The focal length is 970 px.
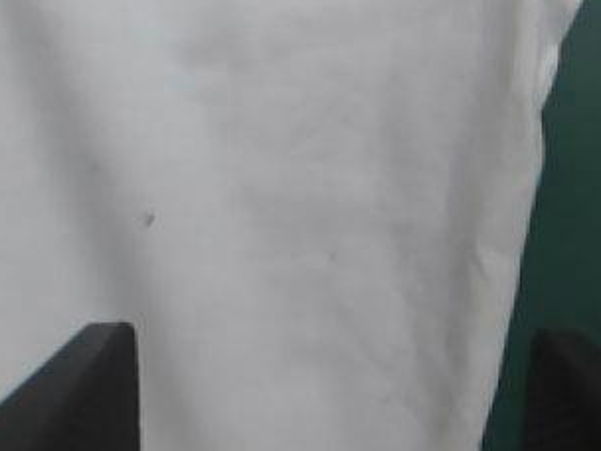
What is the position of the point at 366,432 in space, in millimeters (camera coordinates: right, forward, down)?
(15, 225, 46)

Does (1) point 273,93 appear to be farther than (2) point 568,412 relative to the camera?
Yes

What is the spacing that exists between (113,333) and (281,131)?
0.332 feet

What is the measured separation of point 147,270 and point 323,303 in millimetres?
39

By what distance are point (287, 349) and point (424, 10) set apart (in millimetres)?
80

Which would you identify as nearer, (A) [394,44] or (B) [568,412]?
(B) [568,412]

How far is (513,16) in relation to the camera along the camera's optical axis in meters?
0.196

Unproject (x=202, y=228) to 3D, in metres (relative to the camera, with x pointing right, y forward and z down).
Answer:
(-0.021, 0.213, 0.001)

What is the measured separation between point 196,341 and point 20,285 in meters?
0.041

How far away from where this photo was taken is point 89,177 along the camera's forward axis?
212 millimetres

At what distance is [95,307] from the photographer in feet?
0.723

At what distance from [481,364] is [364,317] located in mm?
28

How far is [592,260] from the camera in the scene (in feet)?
0.704

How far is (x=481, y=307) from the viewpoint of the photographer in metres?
0.217

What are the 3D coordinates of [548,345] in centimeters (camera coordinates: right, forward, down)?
(2.9, 11.4, 1.4)

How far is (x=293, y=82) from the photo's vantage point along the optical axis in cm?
20.7

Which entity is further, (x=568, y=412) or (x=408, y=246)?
(x=408, y=246)

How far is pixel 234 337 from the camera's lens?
0.218m

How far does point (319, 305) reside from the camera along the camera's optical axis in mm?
218

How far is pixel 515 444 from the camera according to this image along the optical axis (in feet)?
0.739
